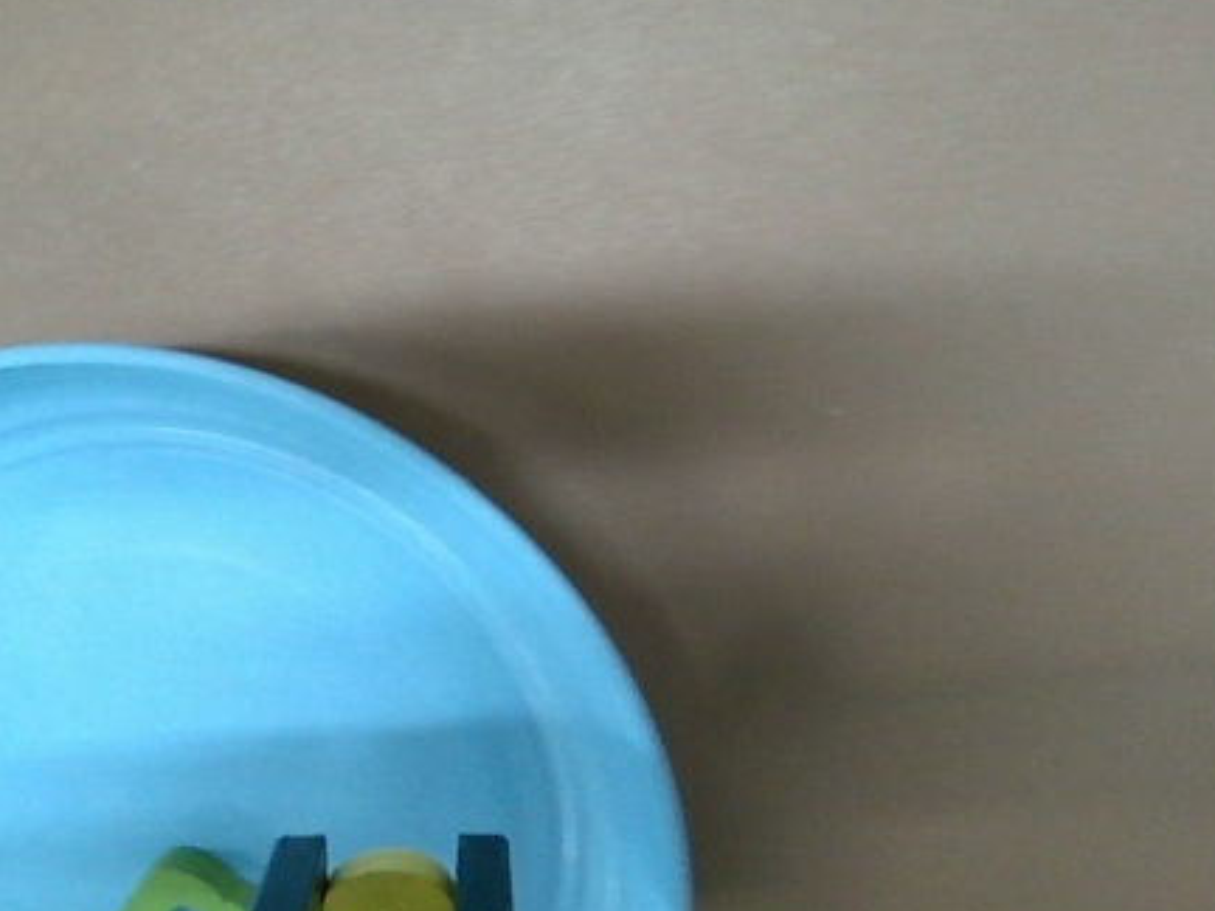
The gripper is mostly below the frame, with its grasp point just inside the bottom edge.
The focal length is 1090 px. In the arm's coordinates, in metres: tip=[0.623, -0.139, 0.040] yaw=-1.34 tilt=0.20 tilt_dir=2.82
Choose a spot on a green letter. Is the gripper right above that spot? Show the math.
Green letter: at (184, 901)
Where the gripper would land: (387, 899)
Gap right in the picture ≈ -0.046 m
Gap up in the picture ≈ -0.027 m
Picture right, in the arm's axes = (cos(yaw), sin(yaw)) = (cos(-1.34), sin(-1.34)) = (0.229, -0.973)
Picture up, in the arm's axes = (-sin(yaw), cos(yaw)) = (0.973, 0.229)
Move = gap right * picture right + gap up * picture up = -0.046 * (0.229, -0.973) + (-0.027) * (0.973, 0.229) = (-0.037, 0.039) m
Goal = tip + move = (0.623, -0.139) + (-0.037, 0.039) = (0.586, -0.100) m
Distance to move = sqrt((-0.037)^2 + 0.039^2) = 0.054 m
Lined up (within 0.02 m)? 0.054 >= 0.02, so no
